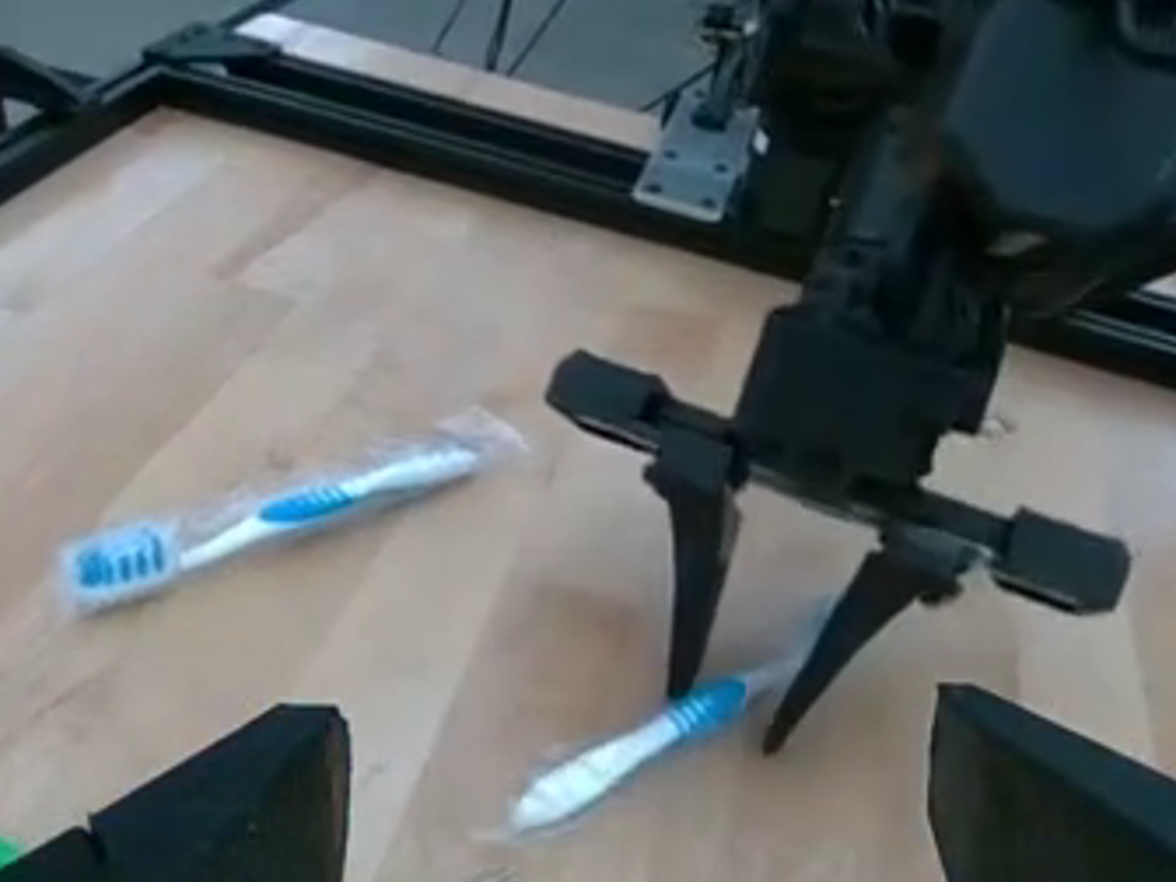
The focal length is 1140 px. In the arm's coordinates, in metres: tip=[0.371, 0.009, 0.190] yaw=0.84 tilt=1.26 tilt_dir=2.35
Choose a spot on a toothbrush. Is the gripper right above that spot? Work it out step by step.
Toothbrush: at (120, 565)
Spot straight below the gripper: below the picture
Gap right in the picture ≈ -0.113 m
Gap up in the picture ≈ 0.206 m
Picture right, in the arm's axes = (cos(yaw), sin(yaw)) = (cos(0.84), sin(0.84)) = (0.667, 0.745)
Picture up, in the arm's axes = (-sin(yaw), cos(yaw)) = (-0.745, 0.667)
Move = gap right × picture right + gap up × picture up = -0.113 × (0.667, 0.745) + 0.206 × (-0.745, 0.667) = (-0.229, 0.053) m
New position = tip + move = (0.371, 0.009) + (-0.229, 0.053) = (0.142, 0.062) m
Length of the move = √((-0.229)² + 0.053²) = 0.235 m
Lined up (within 0.02 m)? 0.235 ≥ 0.02, so no
